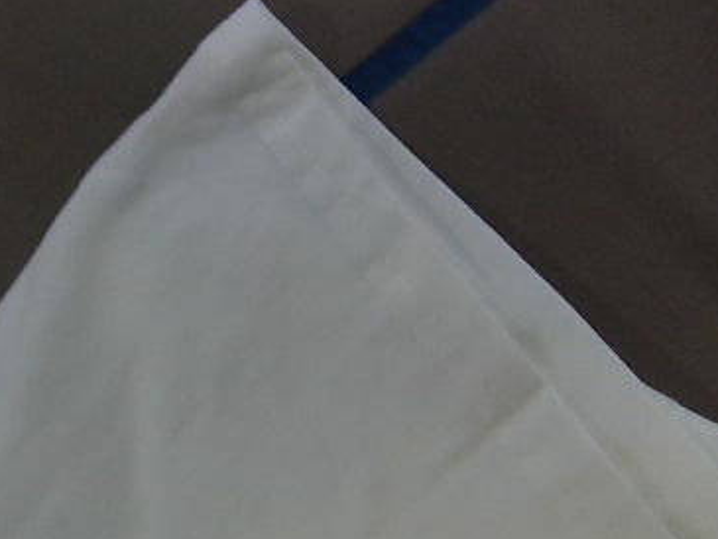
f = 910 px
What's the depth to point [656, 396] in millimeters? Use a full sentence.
Looking through the camera, point [656, 396] is about 229 millimetres away.
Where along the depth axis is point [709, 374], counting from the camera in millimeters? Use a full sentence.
Looking through the camera, point [709, 374] is about 232 millimetres away.
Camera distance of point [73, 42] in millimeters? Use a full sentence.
The distance from the camera to point [73, 42] is 265 millimetres.
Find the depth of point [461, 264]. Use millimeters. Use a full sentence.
The z-distance from the camera to point [461, 264] is 235 millimetres.
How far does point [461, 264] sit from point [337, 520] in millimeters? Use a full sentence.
Measured in 3D, the distance from point [337, 520] to point [461, 264] is 75 millimetres.
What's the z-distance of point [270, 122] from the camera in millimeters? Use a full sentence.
The z-distance from the camera to point [270, 122] is 246 millimetres.
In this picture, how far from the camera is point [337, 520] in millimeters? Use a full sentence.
The distance between the lens and point [337, 520] is 240 millimetres.
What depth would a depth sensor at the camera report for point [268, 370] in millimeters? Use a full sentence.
The distance from the camera to point [268, 370] is 244 millimetres.
